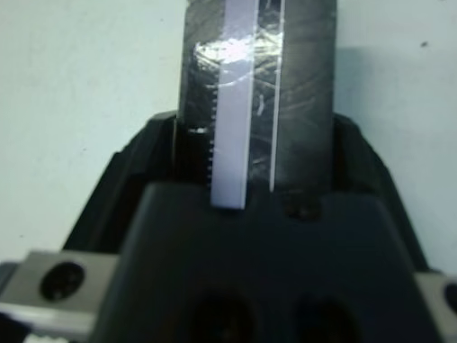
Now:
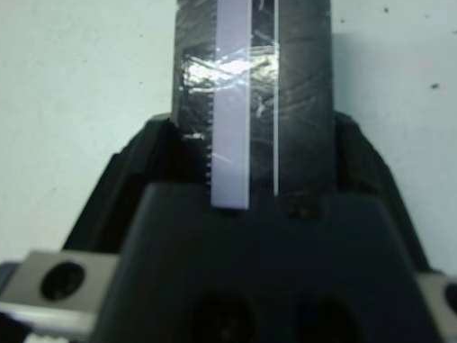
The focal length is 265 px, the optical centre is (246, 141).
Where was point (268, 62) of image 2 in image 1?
moved
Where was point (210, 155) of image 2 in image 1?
moved
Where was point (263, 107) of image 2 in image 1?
moved
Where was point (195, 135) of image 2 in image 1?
moved
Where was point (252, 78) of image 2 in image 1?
moved
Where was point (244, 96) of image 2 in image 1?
moved
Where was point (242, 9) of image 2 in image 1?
moved
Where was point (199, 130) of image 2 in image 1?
moved
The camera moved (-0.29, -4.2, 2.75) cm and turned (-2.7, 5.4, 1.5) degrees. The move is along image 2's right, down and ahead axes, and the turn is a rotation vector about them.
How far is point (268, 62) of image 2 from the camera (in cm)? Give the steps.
In image 1: it moved, so can't triangulate
Estimated depth ≈ 9.1 cm
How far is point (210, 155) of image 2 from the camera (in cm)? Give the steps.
In image 1: it moved, so can't triangulate
Estimated depth ≈ 9.3 cm
